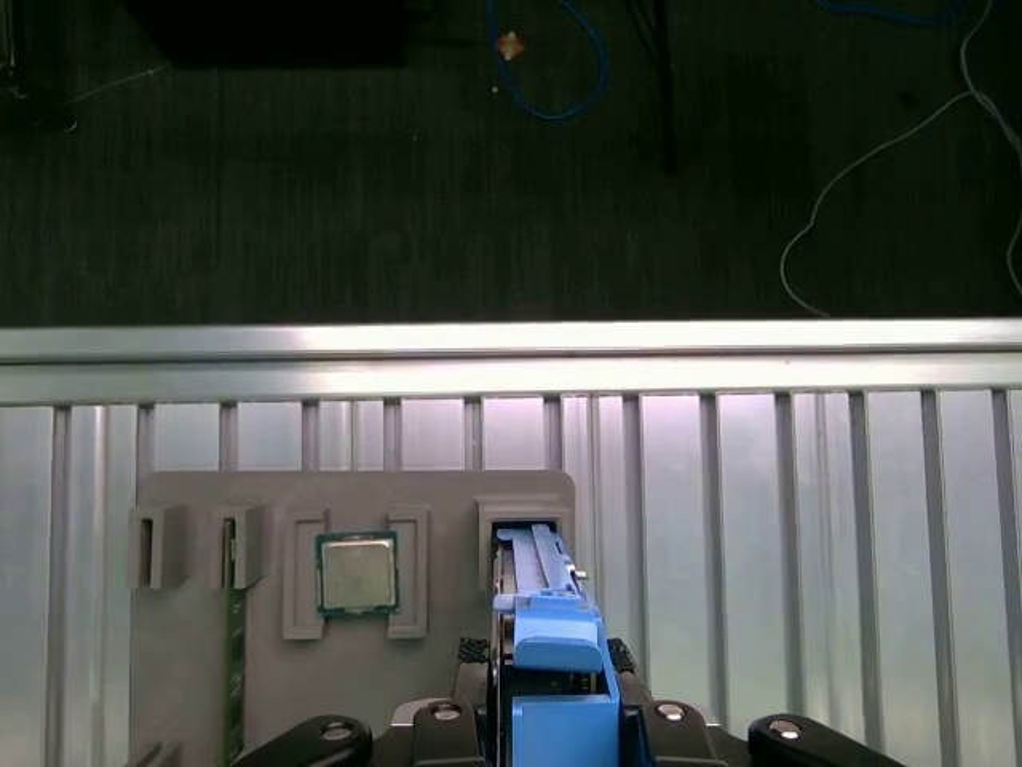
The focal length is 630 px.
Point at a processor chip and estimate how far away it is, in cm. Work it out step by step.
Pixel: (355, 577)
Edges: (355, 533), (358, 616)
Size in the image = sqrt((358 - 355)^2 + (616 - 533)^2) = 83 px
Real size ≈ 3.8 cm
Distance from the camera = focal length * real size / size in the image = 630 * 3.8 / 83 = 28.8 cm
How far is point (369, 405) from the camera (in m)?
0.310
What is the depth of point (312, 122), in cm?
114.7
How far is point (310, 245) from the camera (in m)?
1.132
